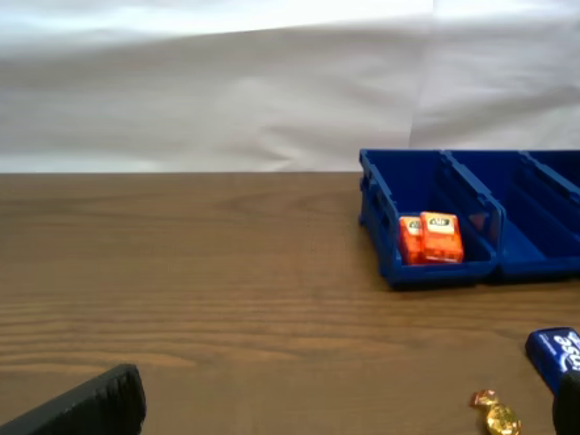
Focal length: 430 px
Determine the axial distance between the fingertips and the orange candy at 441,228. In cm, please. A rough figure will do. 30 cm.
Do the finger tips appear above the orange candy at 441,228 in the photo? No.
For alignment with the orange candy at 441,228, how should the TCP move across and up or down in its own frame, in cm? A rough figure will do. 8 cm right, 10 cm down.
